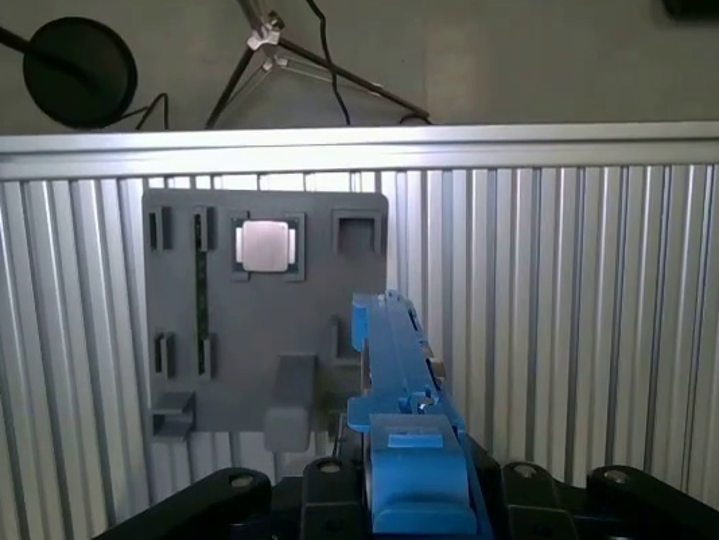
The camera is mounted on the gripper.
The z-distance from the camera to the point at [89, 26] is 1192mm.
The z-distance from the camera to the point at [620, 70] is 1265mm.
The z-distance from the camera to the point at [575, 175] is 481mm.
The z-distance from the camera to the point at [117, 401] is 468mm.
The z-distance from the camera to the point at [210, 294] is 456mm.
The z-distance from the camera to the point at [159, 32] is 1217mm.
